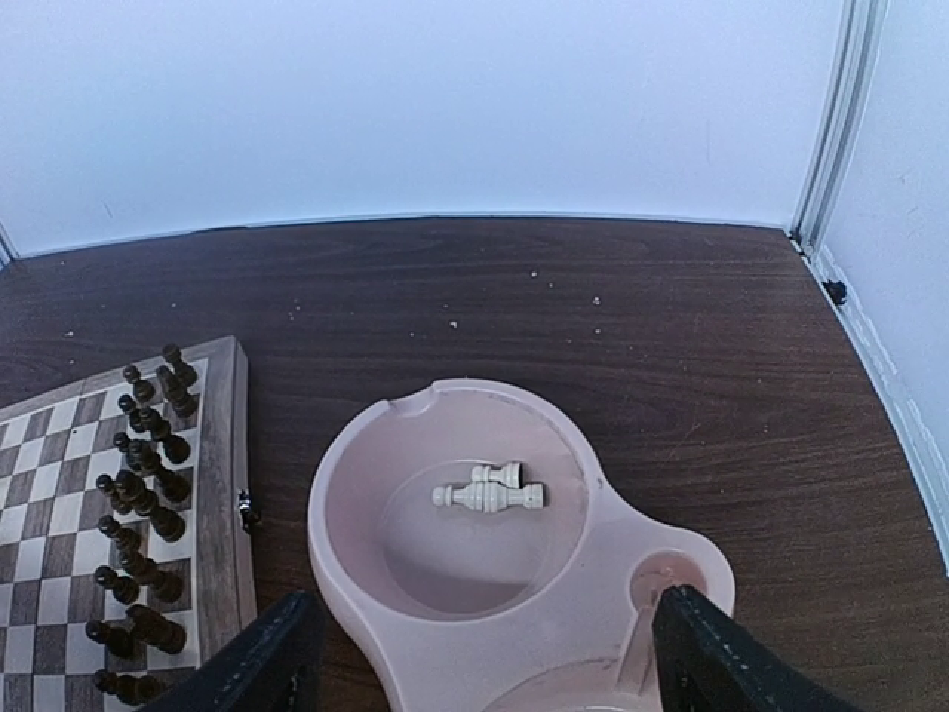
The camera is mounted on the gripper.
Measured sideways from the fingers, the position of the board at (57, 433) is 32 centimetres left.
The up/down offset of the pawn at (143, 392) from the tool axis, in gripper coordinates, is 6 centimetres down.
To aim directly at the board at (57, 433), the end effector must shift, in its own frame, down.
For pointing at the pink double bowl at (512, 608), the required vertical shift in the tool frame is down.
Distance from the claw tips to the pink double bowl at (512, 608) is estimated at 10 centimetres.
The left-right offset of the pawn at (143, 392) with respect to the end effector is 24 centimetres left.
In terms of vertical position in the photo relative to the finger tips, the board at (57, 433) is further up.
